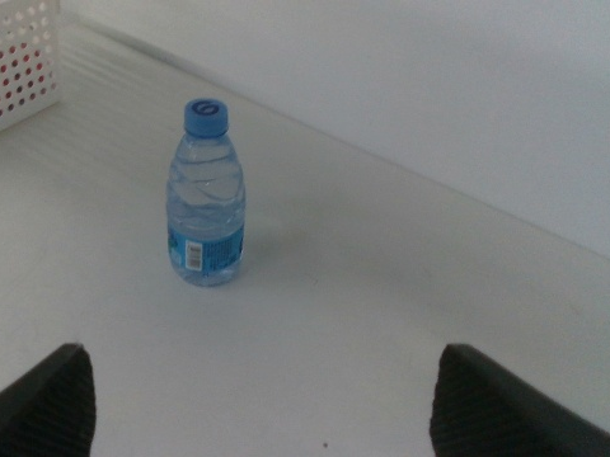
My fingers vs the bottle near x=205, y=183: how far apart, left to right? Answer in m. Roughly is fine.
0.03 metres to the left or so.
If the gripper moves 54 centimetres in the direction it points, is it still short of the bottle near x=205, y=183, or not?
No.
